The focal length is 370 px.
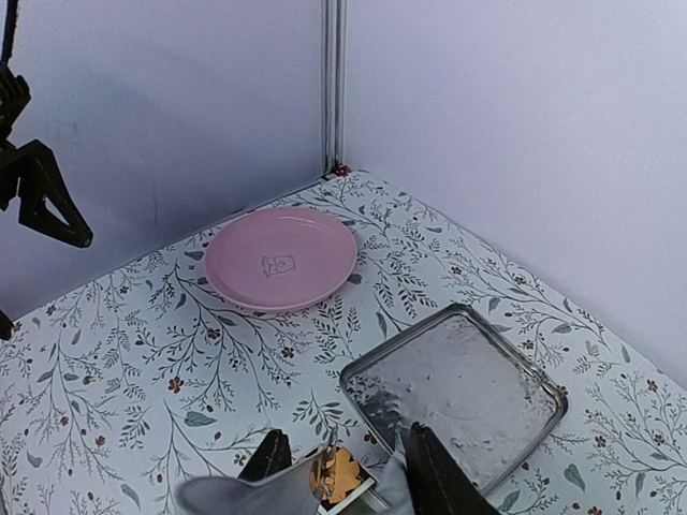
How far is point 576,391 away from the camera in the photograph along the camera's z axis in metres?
0.332

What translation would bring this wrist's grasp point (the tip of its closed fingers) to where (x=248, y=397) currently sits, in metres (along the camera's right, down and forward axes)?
(-0.096, 0.088, 0.241)

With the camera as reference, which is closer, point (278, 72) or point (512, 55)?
point (512, 55)

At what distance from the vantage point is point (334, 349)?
15.08 inches

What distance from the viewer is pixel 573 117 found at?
0.348m

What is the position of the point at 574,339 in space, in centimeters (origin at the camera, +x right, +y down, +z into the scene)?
(28.6, 10.4, 38.6)

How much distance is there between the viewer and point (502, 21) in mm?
357

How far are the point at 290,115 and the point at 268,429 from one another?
51.2 centimetres

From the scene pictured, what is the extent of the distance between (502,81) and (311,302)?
361 mm

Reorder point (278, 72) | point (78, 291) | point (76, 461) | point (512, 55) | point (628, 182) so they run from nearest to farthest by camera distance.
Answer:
point (76, 461), point (628, 182), point (512, 55), point (78, 291), point (278, 72)

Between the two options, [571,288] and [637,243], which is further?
[571,288]

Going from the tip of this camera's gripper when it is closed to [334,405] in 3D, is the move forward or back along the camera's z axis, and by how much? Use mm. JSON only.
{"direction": "forward", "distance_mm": 240}

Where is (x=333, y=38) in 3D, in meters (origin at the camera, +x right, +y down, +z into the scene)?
(-0.020, -0.375, 0.555)

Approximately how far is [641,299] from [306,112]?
612 millimetres

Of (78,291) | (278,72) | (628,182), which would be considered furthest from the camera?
(278,72)

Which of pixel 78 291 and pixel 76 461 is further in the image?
pixel 78 291

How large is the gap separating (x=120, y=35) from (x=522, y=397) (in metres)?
0.645

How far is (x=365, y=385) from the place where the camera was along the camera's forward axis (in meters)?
0.347

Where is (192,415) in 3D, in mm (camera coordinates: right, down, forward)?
(-149, 157, 314)

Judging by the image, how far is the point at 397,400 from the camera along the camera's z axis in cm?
33.5

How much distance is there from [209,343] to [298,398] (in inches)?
4.80

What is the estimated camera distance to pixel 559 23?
30.5cm

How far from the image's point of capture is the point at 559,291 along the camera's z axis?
0.454 meters

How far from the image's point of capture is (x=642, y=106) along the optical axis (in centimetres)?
27.6

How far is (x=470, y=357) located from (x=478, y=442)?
0.098m

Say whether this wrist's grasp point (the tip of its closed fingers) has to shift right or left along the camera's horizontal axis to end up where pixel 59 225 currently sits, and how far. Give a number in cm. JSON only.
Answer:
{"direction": "left", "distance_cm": 21.1}

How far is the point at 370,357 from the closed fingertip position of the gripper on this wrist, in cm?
28.4
